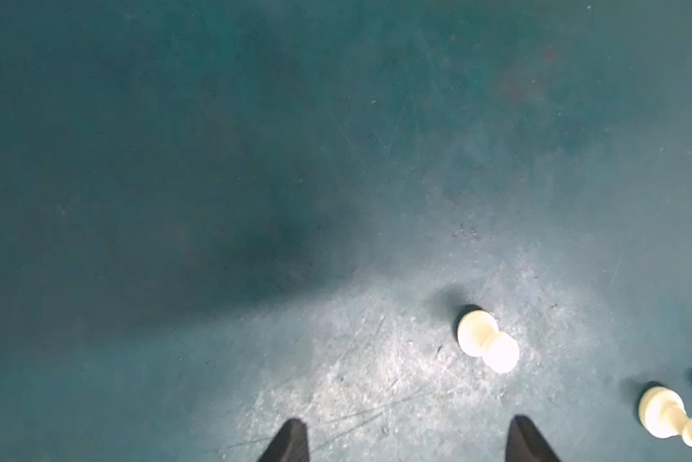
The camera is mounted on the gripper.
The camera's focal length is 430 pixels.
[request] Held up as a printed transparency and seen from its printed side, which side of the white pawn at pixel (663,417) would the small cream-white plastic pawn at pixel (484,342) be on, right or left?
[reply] left
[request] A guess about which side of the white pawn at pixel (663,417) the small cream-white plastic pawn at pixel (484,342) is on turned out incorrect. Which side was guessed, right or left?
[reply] right
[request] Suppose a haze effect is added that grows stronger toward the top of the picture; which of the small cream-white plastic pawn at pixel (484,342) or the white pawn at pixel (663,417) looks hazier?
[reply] the small cream-white plastic pawn
